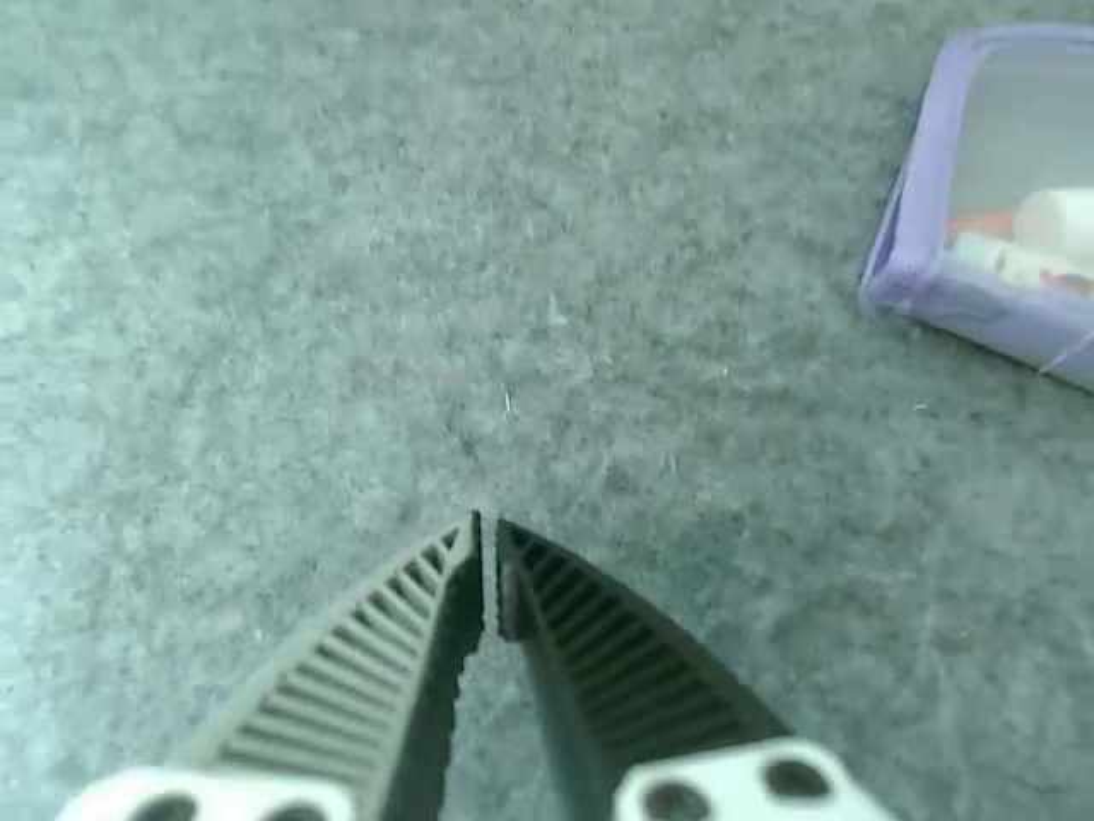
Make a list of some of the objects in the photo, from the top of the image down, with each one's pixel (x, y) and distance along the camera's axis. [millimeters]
white bottle: [1057, 223], 200 mm
purple mesh container: [985, 236], 203 mm

